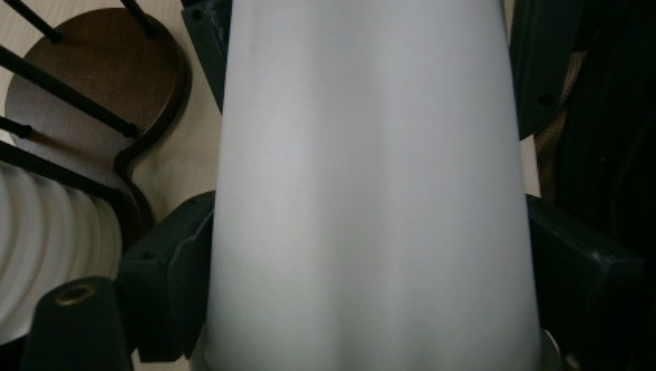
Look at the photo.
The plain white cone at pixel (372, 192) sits 5 centimetres from the camera.
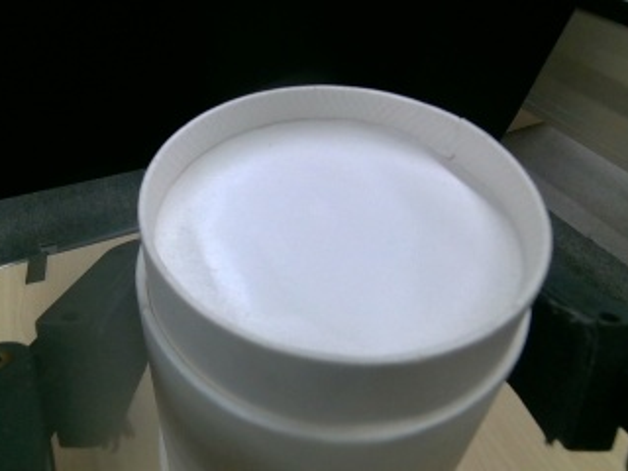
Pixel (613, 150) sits 136 centimetres from the camera.
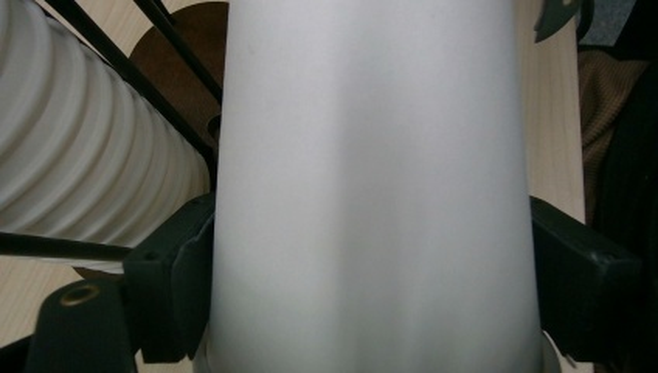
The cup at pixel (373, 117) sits 6 centimetres from the camera.
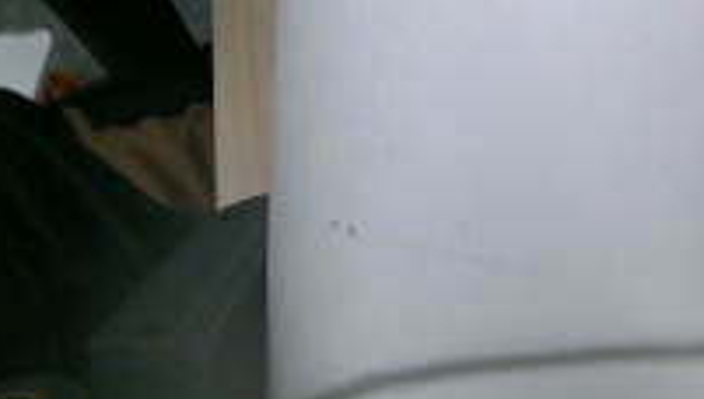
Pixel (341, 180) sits 6 centimetres from the camera.
